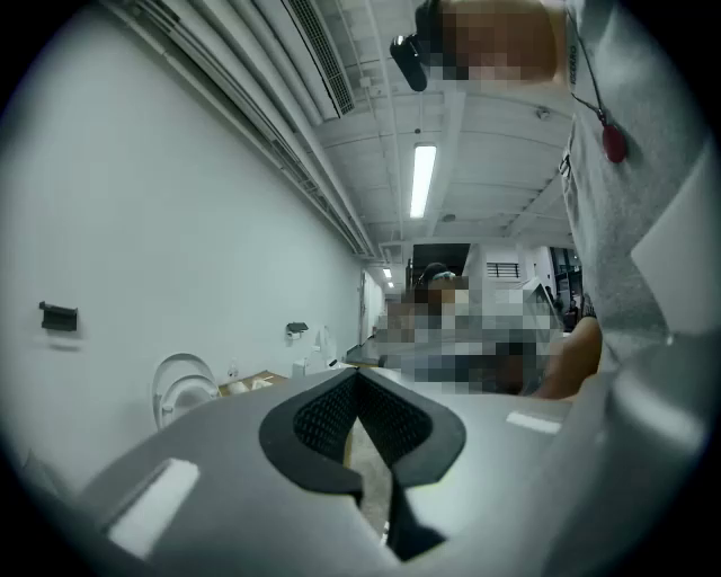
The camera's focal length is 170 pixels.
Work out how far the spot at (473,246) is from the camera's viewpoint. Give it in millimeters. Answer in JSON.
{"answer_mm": 3368}

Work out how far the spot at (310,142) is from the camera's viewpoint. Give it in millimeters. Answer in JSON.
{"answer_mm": 1113}

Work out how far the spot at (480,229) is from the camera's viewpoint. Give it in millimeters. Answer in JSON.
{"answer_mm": 2771}

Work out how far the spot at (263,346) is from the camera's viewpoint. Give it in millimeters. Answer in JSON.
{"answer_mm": 1304}

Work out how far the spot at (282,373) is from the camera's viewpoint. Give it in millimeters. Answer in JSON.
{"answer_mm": 1495}

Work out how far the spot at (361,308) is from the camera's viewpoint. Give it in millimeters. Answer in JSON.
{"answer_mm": 4400}

